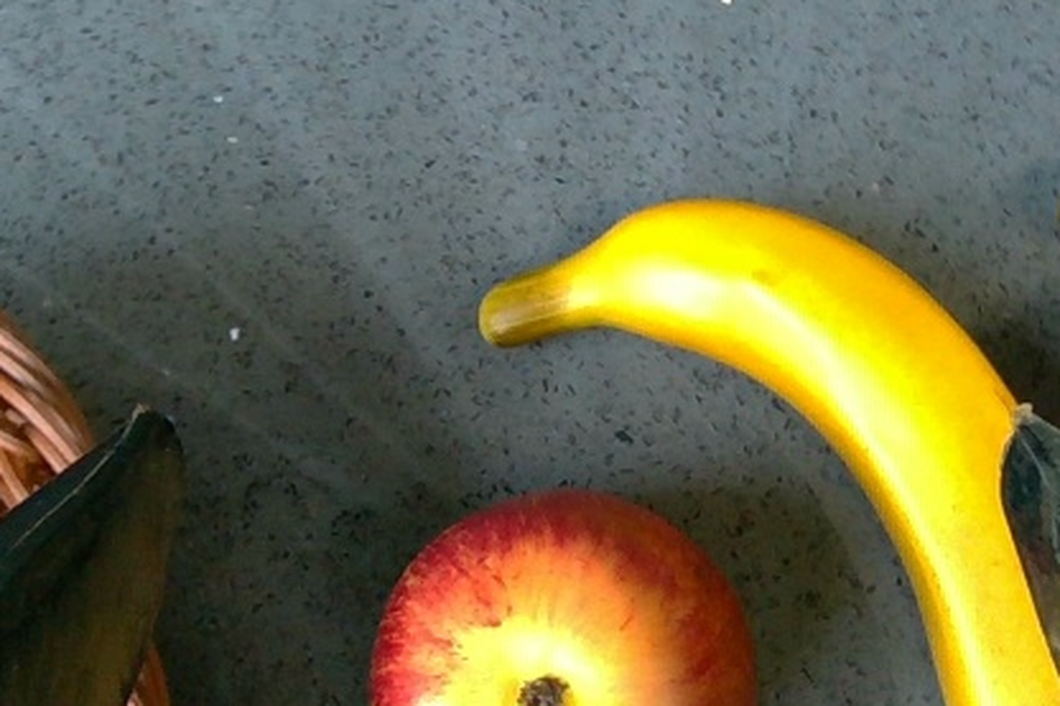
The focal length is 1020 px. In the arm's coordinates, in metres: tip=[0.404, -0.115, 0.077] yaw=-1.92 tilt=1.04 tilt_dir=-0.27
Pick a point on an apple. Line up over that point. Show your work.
Apple: at (561, 653)
Spot straight below the gripper: (594, 599)
Error right in the picture ≈ -0.006 m
Error up in the picture ≈ -0.010 m
Picture right, in the arm's axes = (cos(yaw), sin(yaw)) = (cos(-1.92), sin(-1.92)) = (-0.342, -0.940)
Picture up, in the arm's axes = (-sin(yaw), cos(yaw)) = (0.940, -0.342)
Move = error right × picture right + error up × picture up = -0.006 × (-0.342, -0.940) + (-0.010) × (0.940, -0.342) = (-0.007, 0.009) m
Target = tip + move = (0.404, -0.115) + (-0.007, 0.009) = (0.397, -0.106) m
Distance to move = √((-0.007)² + 0.009²) = 0.011 m
Lined up before moving (within 0.02 m)? 0.011 < 0.02, so yes
